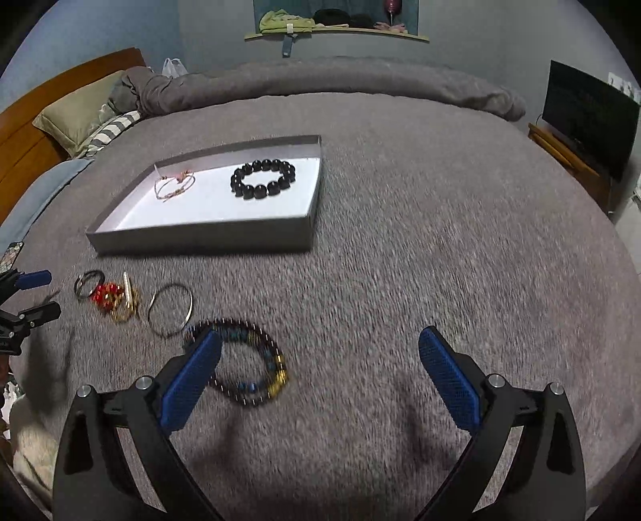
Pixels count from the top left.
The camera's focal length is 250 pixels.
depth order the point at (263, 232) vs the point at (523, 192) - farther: point at (523, 192)
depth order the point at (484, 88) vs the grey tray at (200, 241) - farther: point at (484, 88)
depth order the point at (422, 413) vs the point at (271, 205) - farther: point at (271, 205)
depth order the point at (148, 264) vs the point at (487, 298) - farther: point at (148, 264)
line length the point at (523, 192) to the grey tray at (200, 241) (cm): 41.5
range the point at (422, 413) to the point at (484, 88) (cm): 98.3
